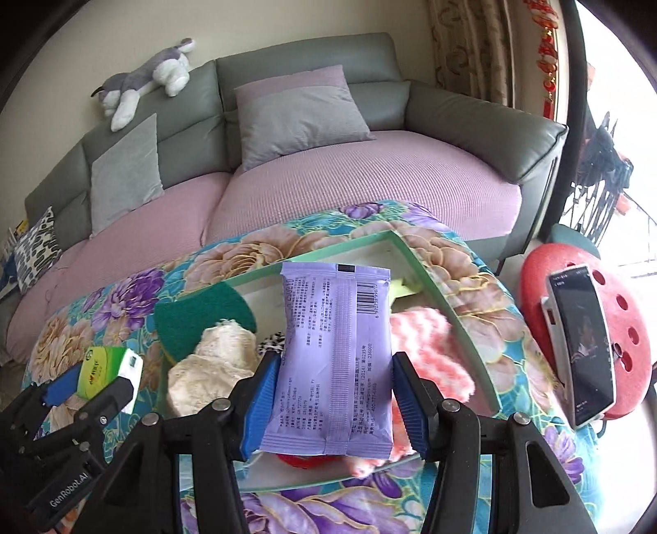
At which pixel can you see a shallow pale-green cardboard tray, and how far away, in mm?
(455,329), 196 mm

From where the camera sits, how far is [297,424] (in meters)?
0.097

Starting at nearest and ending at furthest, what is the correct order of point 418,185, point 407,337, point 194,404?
point 194,404 < point 407,337 < point 418,185

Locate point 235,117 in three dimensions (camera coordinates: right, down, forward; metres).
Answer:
(-0.369, -0.656, 0.744)

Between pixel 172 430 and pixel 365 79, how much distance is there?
1.167 m

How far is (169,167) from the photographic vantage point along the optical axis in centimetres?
73.2

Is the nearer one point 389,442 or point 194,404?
point 389,442

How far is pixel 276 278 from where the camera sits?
0.299 metres

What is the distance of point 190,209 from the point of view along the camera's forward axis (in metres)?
0.577

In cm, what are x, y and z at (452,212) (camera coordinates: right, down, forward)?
(25.9, -16.9, 48.7)

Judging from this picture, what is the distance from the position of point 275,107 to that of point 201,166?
38.1cm

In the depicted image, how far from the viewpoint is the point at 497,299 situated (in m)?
0.239

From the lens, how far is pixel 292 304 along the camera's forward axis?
123mm

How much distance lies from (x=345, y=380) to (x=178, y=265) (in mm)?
402

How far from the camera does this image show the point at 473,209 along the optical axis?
0.496 metres

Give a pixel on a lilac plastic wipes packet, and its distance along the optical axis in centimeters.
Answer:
(336, 362), 11.1 centimeters

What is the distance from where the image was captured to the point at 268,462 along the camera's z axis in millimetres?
169

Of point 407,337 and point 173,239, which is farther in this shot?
point 173,239

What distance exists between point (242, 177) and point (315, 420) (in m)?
0.702

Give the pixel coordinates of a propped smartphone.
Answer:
(581,345)
